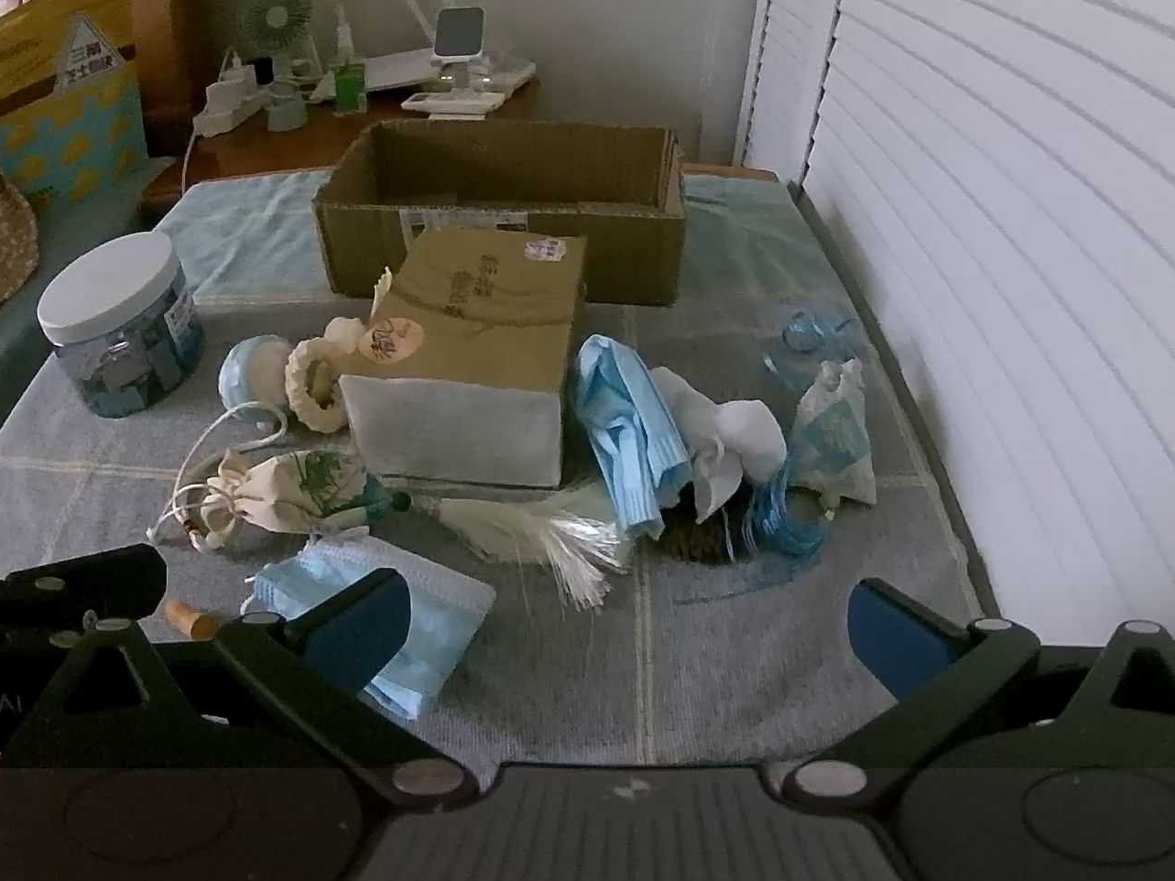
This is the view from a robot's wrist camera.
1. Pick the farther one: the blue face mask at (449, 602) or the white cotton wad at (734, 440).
the white cotton wad
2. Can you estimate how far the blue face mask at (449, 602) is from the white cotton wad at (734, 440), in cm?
13.0 cm
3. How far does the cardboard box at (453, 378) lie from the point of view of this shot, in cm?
26.8 cm
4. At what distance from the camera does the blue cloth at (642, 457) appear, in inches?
10.7 in
